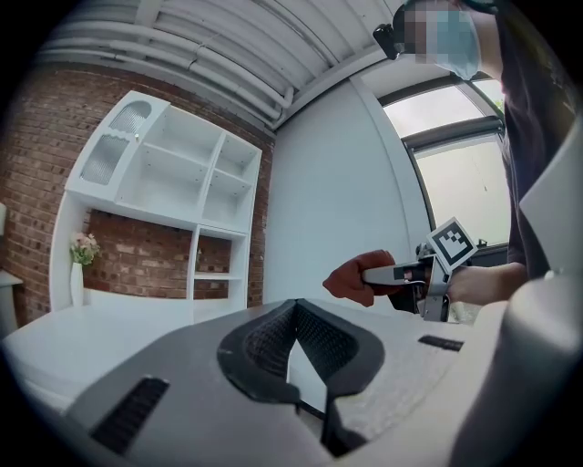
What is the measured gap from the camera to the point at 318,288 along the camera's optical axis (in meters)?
0.781

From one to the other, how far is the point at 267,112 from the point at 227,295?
1.719m

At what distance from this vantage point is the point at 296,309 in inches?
3.90

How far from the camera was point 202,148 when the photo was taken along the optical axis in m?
0.827

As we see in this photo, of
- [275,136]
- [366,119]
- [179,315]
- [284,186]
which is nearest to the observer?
[179,315]

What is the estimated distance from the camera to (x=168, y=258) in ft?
2.225

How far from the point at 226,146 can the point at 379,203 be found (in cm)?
107.6

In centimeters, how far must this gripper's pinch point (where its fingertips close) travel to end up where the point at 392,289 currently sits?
19.1

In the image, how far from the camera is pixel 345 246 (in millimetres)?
720

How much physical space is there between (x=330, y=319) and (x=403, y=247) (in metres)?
0.647

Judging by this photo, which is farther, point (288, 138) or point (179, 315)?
point (288, 138)

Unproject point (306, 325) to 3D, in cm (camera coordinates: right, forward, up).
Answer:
(1.0, 9.0, -6.8)

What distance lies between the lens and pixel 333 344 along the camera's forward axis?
6.4 cm

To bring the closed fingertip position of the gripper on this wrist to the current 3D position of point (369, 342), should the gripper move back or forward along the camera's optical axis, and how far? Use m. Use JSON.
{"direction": "back", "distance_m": 0.062}

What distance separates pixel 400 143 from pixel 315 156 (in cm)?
61.8

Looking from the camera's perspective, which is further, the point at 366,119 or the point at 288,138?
the point at 288,138

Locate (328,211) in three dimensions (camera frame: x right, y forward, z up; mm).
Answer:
(220, 841, 135)

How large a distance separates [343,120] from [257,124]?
1.049 meters

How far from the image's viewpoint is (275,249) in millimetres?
1122

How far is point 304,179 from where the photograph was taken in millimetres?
1045

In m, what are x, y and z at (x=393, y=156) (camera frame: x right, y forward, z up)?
(0.539, 0.585, 0.409)

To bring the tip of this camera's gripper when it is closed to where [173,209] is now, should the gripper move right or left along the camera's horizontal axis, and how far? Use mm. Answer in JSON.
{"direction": "left", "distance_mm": 751}

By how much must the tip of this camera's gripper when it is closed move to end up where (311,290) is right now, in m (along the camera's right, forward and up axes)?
(0.108, 0.700, -0.305)

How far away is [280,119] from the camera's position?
1261 millimetres

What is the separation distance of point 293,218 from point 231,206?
0.482 metres

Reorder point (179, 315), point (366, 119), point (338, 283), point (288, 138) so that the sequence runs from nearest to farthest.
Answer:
point (338, 283)
point (179, 315)
point (366, 119)
point (288, 138)

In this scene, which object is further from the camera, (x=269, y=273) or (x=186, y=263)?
(x=269, y=273)
